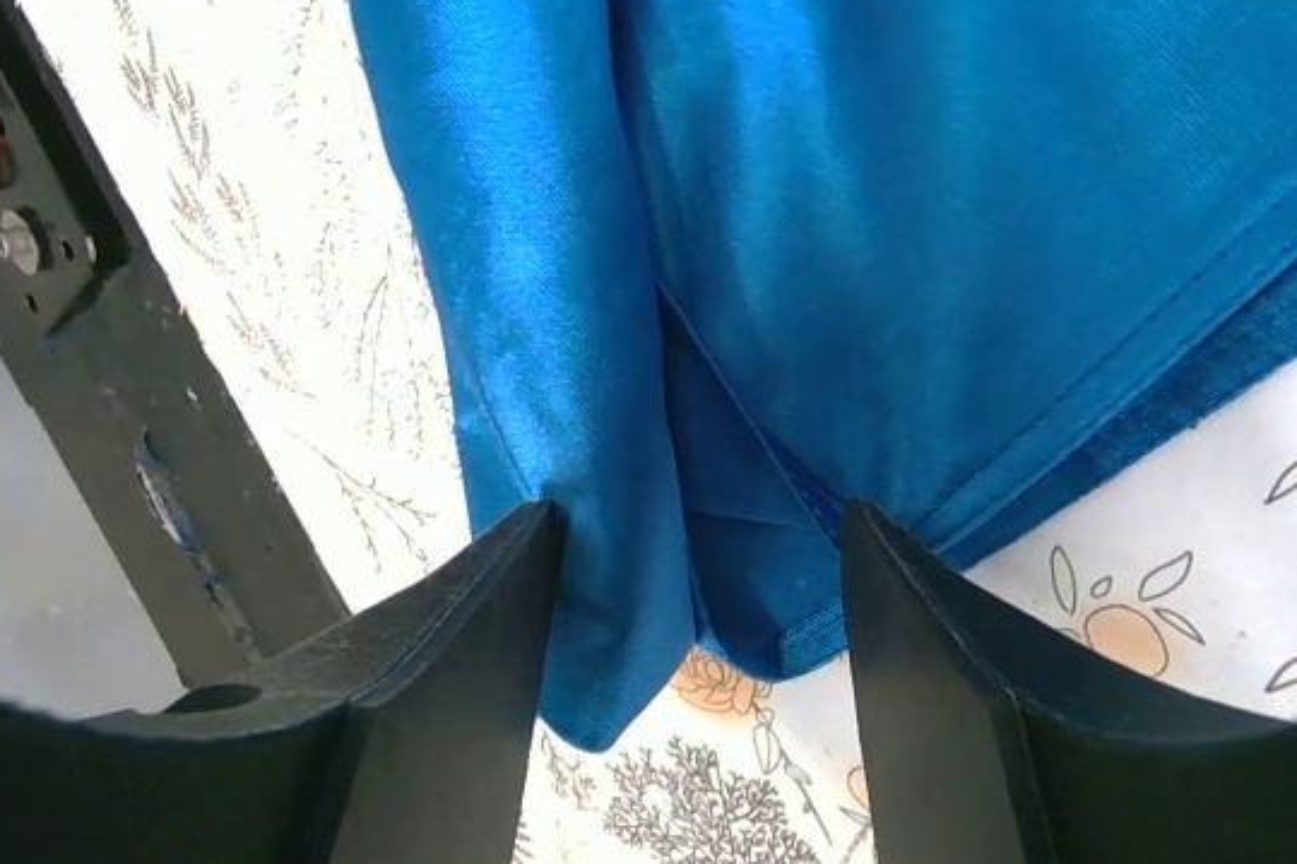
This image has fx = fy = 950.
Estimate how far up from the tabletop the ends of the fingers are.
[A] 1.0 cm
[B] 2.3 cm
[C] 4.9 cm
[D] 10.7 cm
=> B
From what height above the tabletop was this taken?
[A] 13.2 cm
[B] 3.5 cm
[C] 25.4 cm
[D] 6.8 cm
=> A
